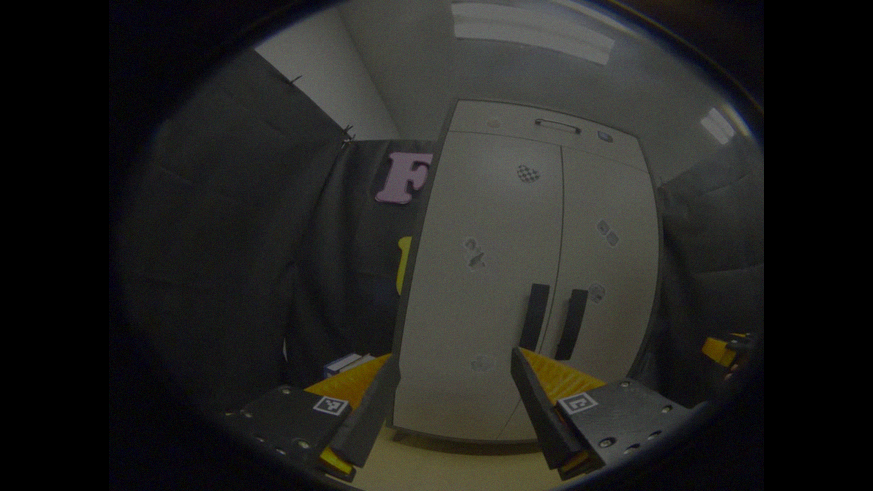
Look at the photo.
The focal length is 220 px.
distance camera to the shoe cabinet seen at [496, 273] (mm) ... 364
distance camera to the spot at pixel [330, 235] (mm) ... 915
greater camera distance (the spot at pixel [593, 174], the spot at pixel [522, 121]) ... spot at pixel [522, 121]
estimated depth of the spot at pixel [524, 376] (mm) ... 102
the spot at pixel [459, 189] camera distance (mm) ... 402
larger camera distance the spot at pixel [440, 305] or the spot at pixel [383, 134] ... spot at pixel [383, 134]
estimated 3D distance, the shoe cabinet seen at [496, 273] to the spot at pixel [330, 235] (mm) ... 814
